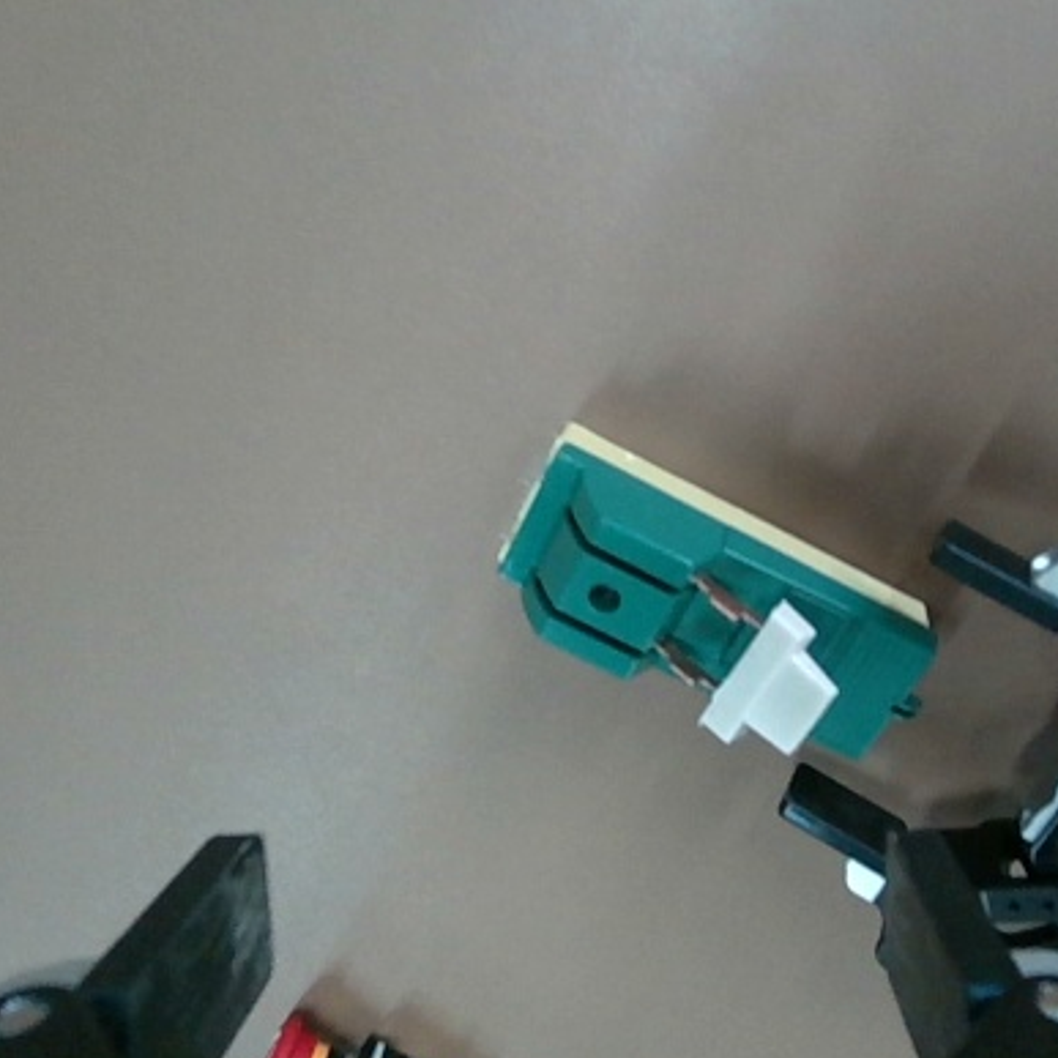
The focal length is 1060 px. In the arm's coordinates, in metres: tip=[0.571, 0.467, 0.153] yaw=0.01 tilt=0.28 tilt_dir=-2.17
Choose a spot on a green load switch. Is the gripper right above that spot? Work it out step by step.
Green load switch: pixel (643, 572)
Going straight down, the gripper lands at: (671, 568)
Offset right in the image ≈ -0.008 m
Offset up in the image ≈ -0.003 m
Image right, in the arm's axes = (cos(yaw), sin(yaw)) = (cos(0.01), sin(0.01)) = (1.000, 0.010)
Image up, in the arm's axes = (-sin(yaw), cos(yaw)) = (-0.010, 1.000)
Move = offset right * image right + offset up * image up = -0.008 * (1.000, 0.010) + (-0.003) * (-0.010, 1.000) = (-0.008, -0.003) m
New position = tip + move = (0.571, 0.467) + (-0.008, -0.003) = (0.563, 0.464) m
Length of the move = sqrt((-0.008)^2 + (-0.003)^2) = 0.009 m
Lined up (within 0.02 m)? 0.009 < 0.02, so yes
